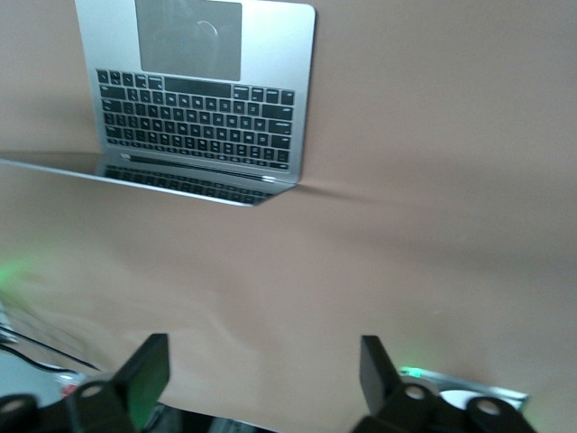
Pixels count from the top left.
The up/down offset of the laptop seen at <197, 99> from the tool axis, in the end effector's frame, is 0.179 m up.
In this image, the depth of the laptop seen at <197, 99> is roughly 0.452 m.
Centering the tool tip on the laptop seen at <197, 99> calls for a sideways translation of 0.107 m to the left.
